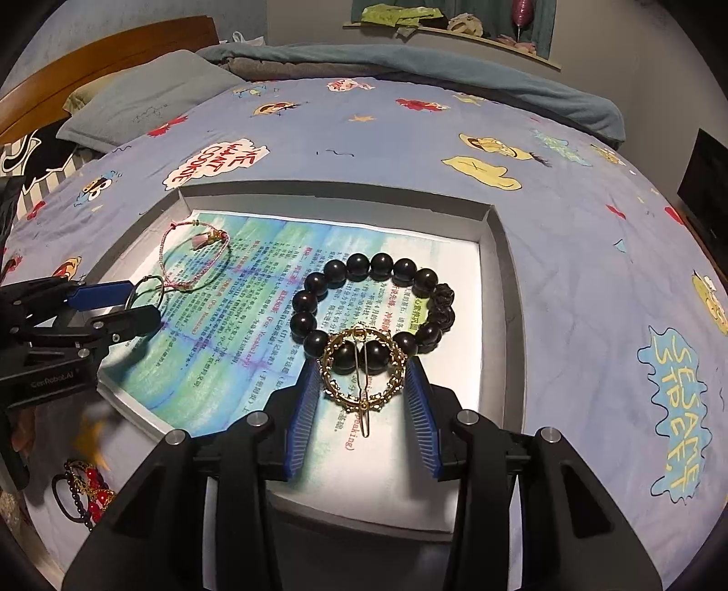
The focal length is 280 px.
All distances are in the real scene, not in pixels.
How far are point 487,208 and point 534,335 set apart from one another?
0.298ft

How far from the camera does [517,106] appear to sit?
2.270ft

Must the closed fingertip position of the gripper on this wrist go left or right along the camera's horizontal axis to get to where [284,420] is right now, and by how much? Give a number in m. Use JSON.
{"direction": "left", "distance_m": 0.025}

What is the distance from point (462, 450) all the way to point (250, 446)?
0.058 metres

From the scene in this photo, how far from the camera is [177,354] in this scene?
14.1cm

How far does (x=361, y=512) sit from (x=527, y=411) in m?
0.093

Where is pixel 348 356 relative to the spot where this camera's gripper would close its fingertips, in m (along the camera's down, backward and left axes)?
(-0.009, -0.001, 0.007)

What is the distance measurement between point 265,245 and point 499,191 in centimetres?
24.1

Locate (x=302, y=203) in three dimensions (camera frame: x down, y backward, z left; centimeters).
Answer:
(-7.6, -21.2, 4.6)

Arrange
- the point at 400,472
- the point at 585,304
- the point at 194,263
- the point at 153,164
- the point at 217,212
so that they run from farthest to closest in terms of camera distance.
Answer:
the point at 153,164 > the point at 217,212 > the point at 194,263 > the point at 585,304 > the point at 400,472

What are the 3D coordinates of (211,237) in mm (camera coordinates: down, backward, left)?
(-52, -210, 126)

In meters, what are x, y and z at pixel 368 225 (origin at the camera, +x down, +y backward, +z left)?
(-0.055, -0.208, -0.006)

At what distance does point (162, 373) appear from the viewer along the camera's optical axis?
0.132 m

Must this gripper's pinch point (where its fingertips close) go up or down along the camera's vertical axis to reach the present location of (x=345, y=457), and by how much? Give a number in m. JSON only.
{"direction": "down", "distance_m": 0.033}

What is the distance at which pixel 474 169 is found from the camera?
293 mm

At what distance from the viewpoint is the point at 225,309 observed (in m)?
0.163

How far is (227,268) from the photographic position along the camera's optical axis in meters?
0.187

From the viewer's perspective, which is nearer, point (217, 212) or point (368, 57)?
point (217, 212)

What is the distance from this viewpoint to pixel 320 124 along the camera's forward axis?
0.412 metres

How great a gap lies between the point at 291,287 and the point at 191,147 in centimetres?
42.5

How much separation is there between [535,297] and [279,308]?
0.167 meters

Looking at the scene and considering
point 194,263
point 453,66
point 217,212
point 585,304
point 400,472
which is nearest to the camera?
point 400,472

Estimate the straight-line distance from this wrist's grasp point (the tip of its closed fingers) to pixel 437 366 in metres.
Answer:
0.038

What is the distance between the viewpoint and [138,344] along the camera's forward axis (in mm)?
144

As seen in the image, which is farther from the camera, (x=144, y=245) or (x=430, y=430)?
(x=144, y=245)

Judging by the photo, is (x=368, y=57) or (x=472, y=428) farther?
(x=368, y=57)

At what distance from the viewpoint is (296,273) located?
0.595ft
